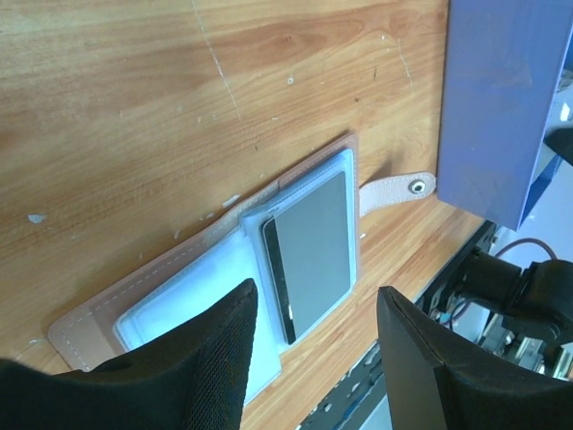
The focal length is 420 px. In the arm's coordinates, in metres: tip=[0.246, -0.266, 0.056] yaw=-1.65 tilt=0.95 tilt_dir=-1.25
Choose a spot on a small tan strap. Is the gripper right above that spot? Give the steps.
Small tan strap: pixel (407, 187)
Going straight down, the gripper lands at: (242, 249)
Gap right in the image ≈ 0.129 m
Gap up in the image ≈ -0.016 m, ignoring height (the point only appears above the landing spot because of the viewpoint)
Image right, in the arm's axes = (cos(yaw), sin(yaw)) = (cos(-1.65), sin(-1.65)) = (-0.079, -0.997)
Image up, in the arm's axes = (-sin(yaw), cos(yaw)) = (0.997, -0.079)
Move = gap right × image right + gap up × image up = 0.129 × (-0.079, -0.997) + (-0.016) × (0.997, -0.079) = (-0.026, -0.127) m
Target = tip + move = (0.246, -0.266) + (-0.026, -0.127) = (0.220, -0.393) m
Distance to move = √((-0.026)² + (-0.127)²) = 0.130 m
Lined up (within 0.02 m)? 0.130 ≥ 0.02, so no
